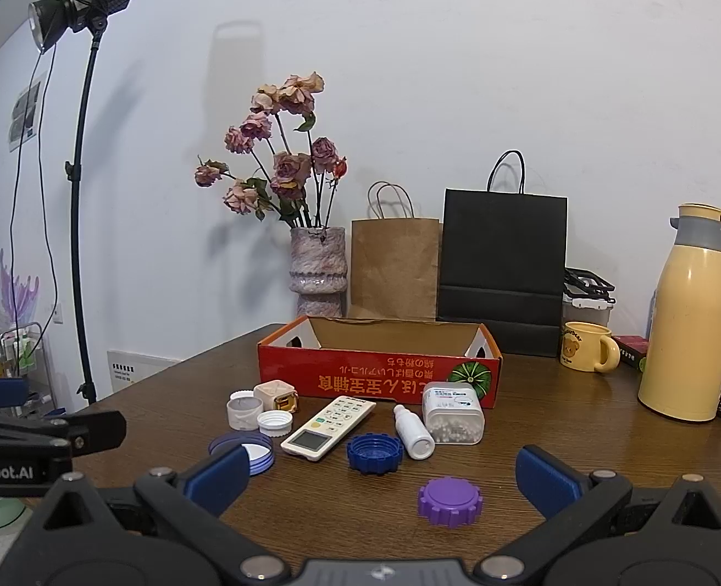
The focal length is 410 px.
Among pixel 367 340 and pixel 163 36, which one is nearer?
pixel 367 340

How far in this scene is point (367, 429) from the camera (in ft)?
1.508

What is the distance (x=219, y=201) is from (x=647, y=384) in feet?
3.645

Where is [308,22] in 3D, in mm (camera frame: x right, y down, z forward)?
(-157, -772, 964)

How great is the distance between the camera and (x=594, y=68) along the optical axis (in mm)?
763

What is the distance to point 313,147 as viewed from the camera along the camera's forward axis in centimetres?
79.9

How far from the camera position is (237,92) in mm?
1053

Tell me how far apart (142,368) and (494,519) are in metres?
1.328

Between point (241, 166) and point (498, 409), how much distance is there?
91.5cm

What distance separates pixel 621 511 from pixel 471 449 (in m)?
0.369

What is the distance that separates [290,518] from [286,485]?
49 mm

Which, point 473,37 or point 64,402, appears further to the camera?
point 64,402

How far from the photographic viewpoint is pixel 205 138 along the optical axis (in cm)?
110.1

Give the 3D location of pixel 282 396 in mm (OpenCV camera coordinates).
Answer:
(-97, 124, 482)

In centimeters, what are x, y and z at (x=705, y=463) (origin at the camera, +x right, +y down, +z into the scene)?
(40.6, 18.3, 31.9)

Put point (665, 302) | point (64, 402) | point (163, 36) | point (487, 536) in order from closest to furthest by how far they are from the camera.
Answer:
point (487, 536)
point (665, 302)
point (163, 36)
point (64, 402)

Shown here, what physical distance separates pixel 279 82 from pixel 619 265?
0.986 meters

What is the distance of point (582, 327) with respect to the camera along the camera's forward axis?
73.4 centimetres

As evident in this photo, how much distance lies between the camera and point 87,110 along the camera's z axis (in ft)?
4.137

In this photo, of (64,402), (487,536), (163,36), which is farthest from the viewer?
(64,402)

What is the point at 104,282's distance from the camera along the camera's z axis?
4.294 feet

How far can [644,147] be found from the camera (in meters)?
0.753

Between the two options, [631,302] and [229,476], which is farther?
[631,302]
